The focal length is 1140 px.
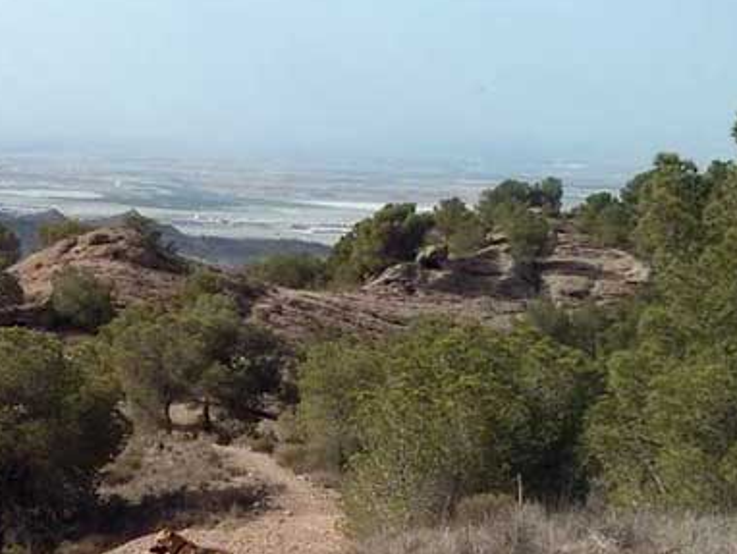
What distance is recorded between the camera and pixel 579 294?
52.0 meters

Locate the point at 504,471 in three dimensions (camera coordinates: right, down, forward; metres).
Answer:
(1.76, 2.56, 15.08)

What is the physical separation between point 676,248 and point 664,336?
3.02m

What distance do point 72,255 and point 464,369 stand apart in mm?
34041

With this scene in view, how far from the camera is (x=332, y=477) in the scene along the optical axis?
2244 centimetres

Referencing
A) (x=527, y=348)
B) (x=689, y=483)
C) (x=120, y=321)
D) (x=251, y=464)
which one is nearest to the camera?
(x=689, y=483)

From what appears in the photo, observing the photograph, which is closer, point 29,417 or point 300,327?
point 29,417

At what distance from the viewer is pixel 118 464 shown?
23.6m

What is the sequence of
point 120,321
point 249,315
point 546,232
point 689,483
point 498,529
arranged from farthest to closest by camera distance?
point 546,232 → point 249,315 → point 120,321 → point 689,483 → point 498,529

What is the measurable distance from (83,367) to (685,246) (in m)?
11.2

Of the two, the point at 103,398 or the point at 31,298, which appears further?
the point at 31,298

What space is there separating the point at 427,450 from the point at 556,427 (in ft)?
8.95

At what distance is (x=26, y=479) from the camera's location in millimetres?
19211

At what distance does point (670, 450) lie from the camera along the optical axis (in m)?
14.1

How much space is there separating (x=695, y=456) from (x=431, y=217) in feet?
156

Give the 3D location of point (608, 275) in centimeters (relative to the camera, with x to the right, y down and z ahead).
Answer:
(1085, 5, 5472)

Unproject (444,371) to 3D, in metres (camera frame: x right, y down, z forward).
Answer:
(1.01, 1.30, 15.68)

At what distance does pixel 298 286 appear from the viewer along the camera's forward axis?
57.3m

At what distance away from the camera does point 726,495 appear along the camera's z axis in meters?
13.4

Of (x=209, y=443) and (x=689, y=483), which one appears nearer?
(x=689, y=483)

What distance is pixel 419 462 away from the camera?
47.3ft

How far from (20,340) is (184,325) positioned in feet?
36.7

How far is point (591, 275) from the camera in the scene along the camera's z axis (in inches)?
2138
